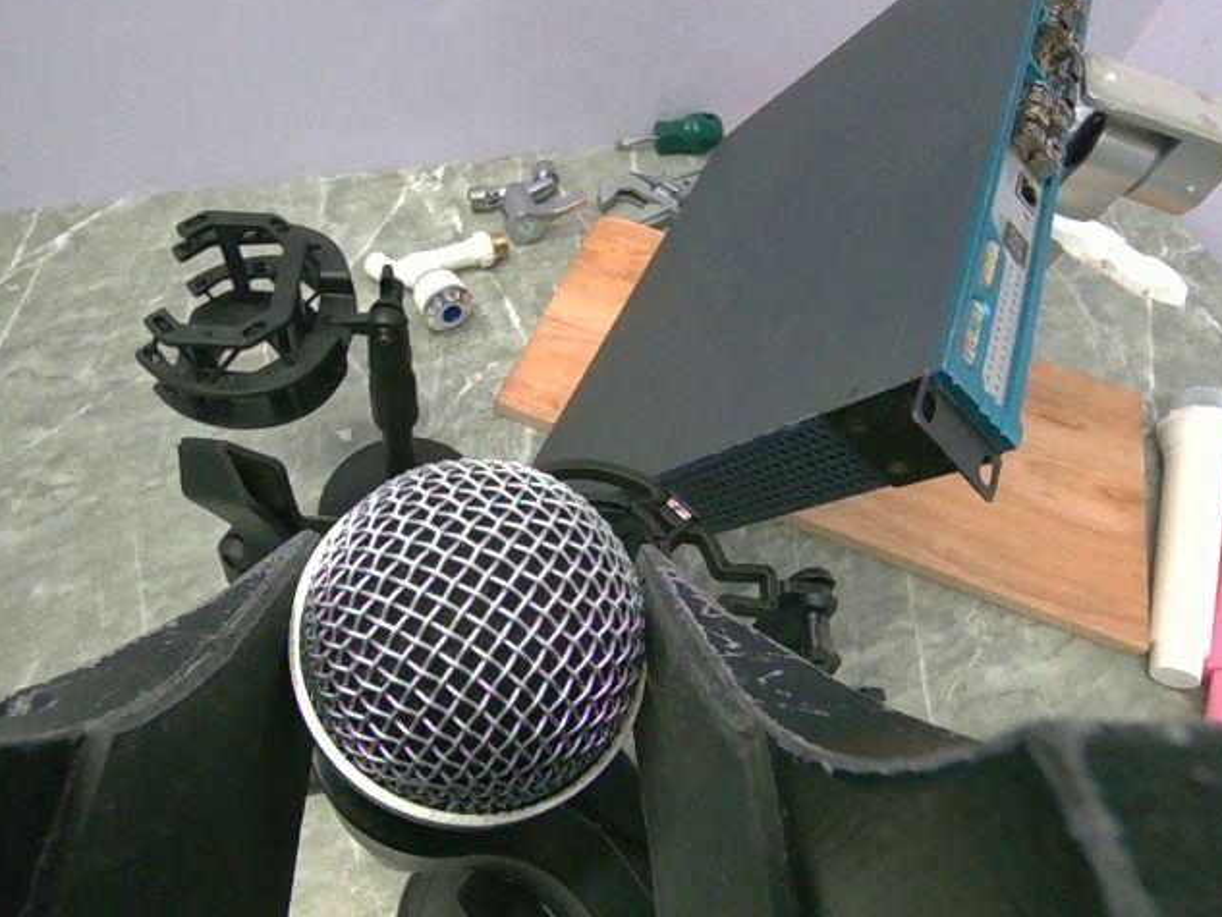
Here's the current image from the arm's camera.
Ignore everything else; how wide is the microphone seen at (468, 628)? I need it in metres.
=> About 0.049 metres, judging by the image.
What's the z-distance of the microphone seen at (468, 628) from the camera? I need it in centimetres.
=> Somewhere near 11.0 centimetres.
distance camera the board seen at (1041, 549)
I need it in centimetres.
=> Around 54.1 centimetres.
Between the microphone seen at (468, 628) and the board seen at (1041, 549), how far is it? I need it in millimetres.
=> They're about 556 millimetres apart.
